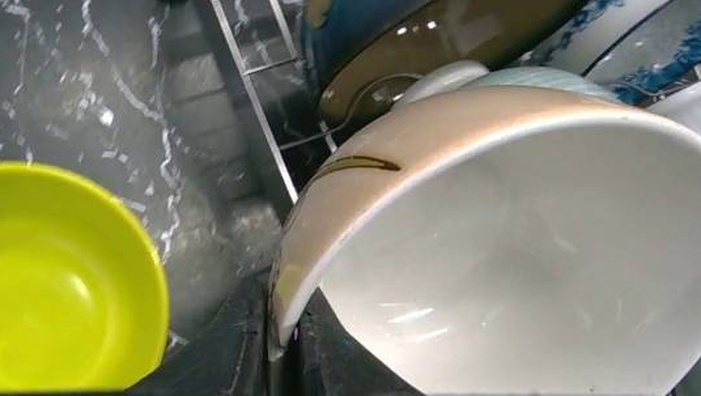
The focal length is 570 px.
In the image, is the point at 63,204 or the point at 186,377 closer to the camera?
the point at 186,377

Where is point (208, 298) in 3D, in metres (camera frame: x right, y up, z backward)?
(-0.069, -0.049, -0.266)

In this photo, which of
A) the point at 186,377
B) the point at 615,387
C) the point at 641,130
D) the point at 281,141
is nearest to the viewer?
the point at 186,377

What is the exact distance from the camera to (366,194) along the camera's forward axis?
0.362ft

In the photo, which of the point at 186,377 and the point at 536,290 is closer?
the point at 186,377

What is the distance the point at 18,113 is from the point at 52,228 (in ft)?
0.218

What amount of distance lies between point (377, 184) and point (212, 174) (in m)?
0.189

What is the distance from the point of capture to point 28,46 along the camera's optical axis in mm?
264

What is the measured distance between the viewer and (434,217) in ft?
0.562

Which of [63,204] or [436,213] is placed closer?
[436,213]

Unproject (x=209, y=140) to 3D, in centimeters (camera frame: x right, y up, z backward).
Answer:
(-7.3, 3.0, -28.7)

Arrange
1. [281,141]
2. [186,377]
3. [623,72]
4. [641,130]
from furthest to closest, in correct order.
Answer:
[623,72], [281,141], [641,130], [186,377]

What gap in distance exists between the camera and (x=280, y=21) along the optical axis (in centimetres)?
31.9

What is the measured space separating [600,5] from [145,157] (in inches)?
8.52

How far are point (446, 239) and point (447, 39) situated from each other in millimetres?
84

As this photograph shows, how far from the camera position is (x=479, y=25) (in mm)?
218

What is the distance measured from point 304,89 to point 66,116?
0.408 feet

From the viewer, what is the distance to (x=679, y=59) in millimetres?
334

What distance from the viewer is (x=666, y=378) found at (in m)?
0.158

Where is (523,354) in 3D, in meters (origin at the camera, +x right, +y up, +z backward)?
(0.052, -0.048, -0.175)

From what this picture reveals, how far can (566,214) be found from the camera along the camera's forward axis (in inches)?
6.55

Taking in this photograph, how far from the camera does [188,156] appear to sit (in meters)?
0.281

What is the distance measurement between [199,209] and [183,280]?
0.036 m
